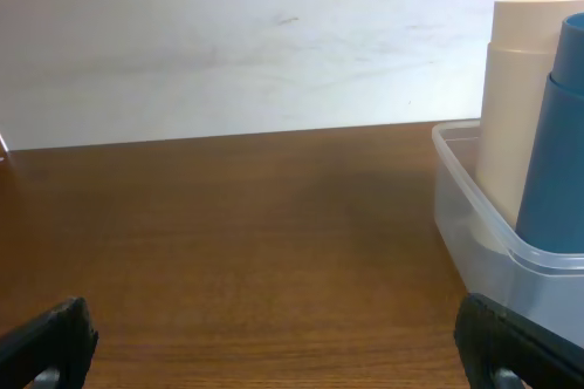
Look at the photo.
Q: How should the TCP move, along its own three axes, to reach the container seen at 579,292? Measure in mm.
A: 177 mm to the right / 83 mm down / 99 mm forward
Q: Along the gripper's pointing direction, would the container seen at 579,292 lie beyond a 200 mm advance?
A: no
